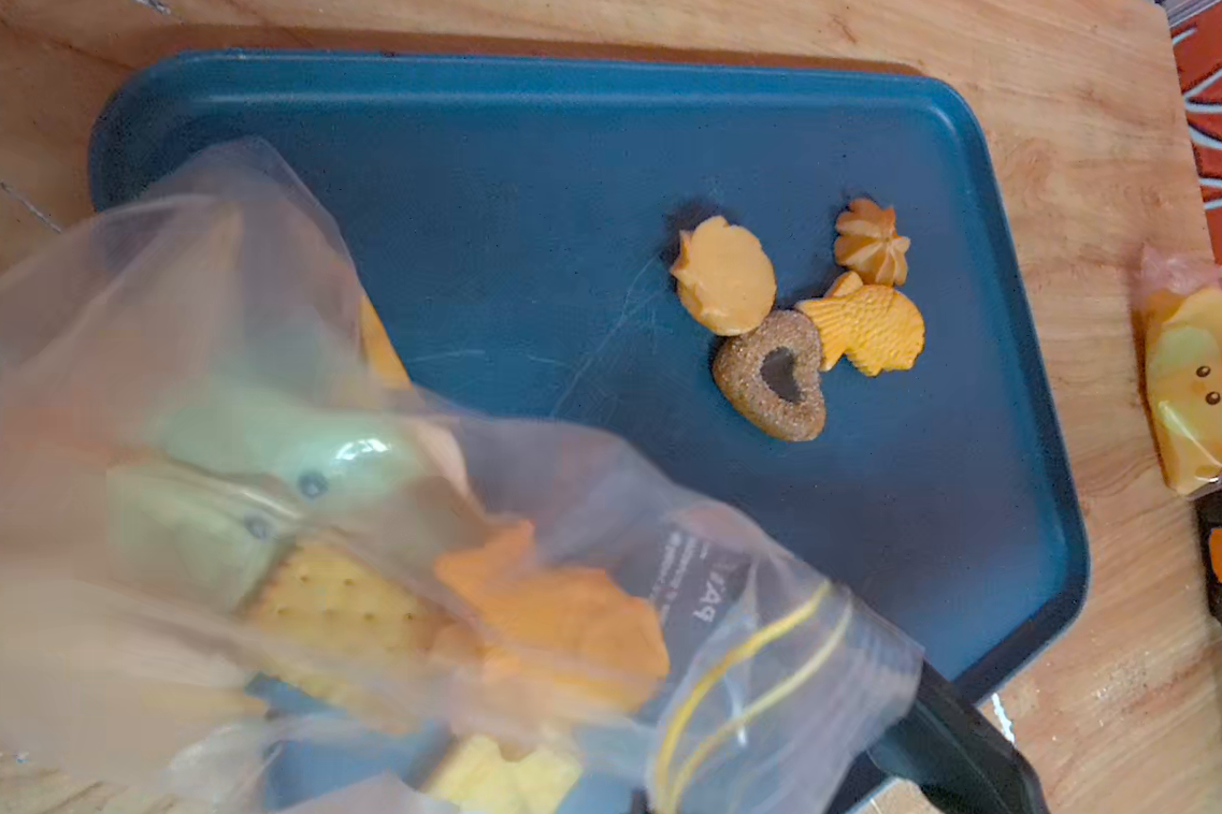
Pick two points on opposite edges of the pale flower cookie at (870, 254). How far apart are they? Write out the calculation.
Physical size ≈ 3.4 cm
Edge pixels: (867, 283), (876, 203)
Size in the image = √((876 - 867)² + (283 - 203)²) = 81 px
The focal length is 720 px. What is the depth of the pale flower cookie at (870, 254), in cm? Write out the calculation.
Depth = focal length · physical size / size in the image = 720 · 3.4 / 81 = 30.2 cm
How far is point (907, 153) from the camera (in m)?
0.360
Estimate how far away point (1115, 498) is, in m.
0.436
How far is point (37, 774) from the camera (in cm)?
15.9
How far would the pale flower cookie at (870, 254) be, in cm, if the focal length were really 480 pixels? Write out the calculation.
Depth = focal length · physical size / size in the image = 480 · 3.4 / 81 = 20.1 cm
